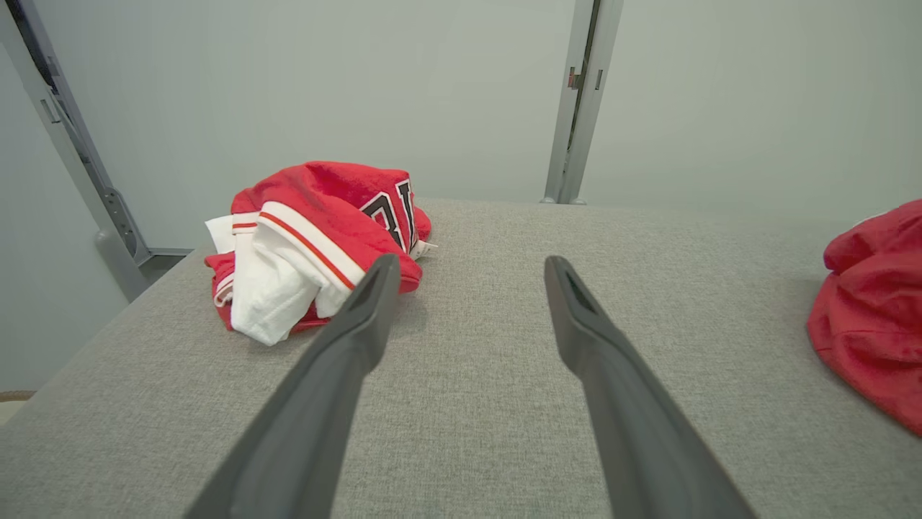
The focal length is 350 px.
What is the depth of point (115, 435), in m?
0.19
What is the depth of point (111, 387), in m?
0.21
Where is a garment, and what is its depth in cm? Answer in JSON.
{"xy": [328, 215], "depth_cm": 22.5}
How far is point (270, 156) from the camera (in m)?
0.72
